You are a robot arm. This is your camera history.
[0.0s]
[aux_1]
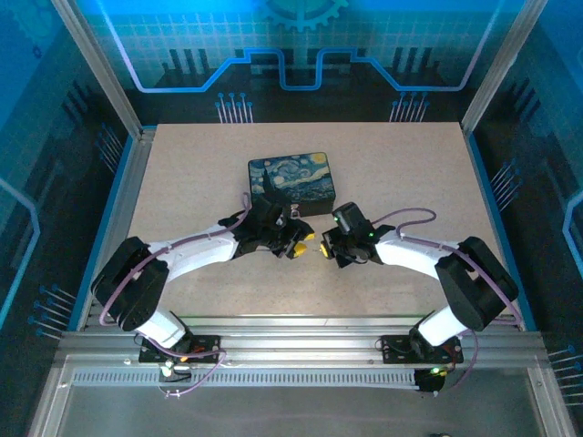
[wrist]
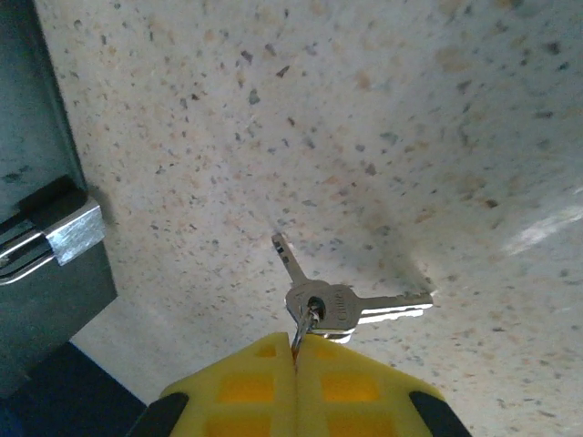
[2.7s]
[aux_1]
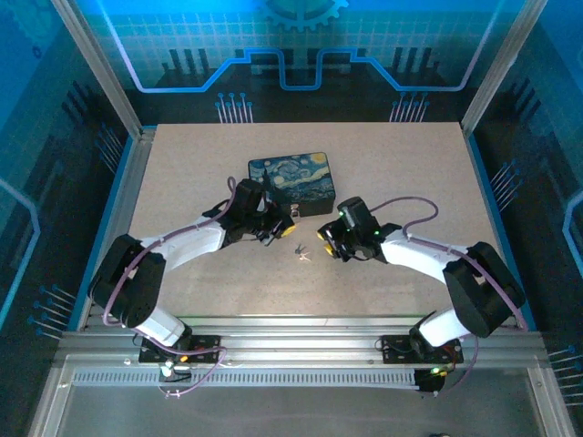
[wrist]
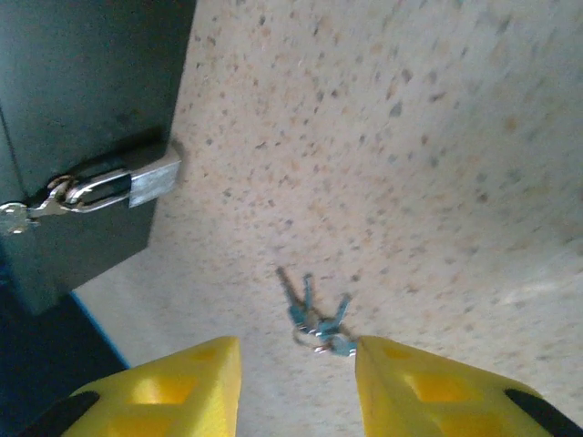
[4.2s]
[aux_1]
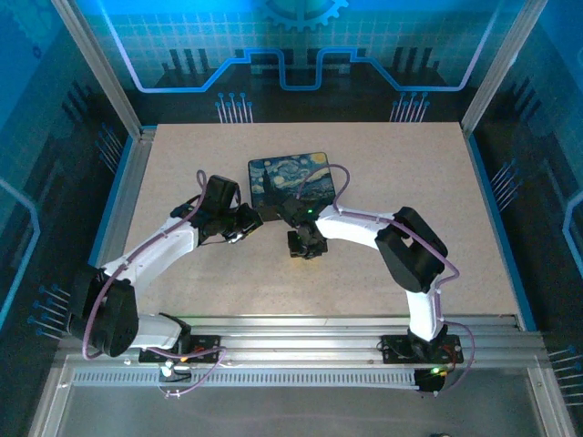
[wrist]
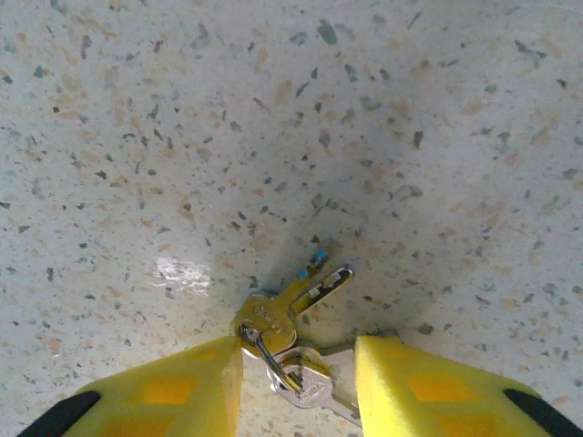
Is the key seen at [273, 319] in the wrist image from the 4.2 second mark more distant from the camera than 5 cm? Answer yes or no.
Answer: Yes.
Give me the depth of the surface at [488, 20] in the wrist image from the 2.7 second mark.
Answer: Somewhere near 8.0 cm.
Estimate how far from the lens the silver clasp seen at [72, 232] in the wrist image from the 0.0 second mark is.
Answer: About 16.2 cm from the camera.
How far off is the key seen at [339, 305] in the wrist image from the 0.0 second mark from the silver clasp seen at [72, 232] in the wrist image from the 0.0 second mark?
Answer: Best guess: 13.2 cm.
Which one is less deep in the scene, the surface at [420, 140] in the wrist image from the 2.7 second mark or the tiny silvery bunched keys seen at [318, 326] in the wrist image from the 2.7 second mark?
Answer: Going with the surface at [420, 140] in the wrist image from the 2.7 second mark.
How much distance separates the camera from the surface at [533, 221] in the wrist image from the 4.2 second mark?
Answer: The camera is 8.0 cm from the surface at [533, 221] in the wrist image from the 4.2 second mark.
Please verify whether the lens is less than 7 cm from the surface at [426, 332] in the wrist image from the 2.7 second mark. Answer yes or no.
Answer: No.
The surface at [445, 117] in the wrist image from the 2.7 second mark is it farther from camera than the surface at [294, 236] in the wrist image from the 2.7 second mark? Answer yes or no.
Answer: No.
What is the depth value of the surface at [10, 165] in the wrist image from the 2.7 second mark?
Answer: It's roughly 12.3 cm from the lens.
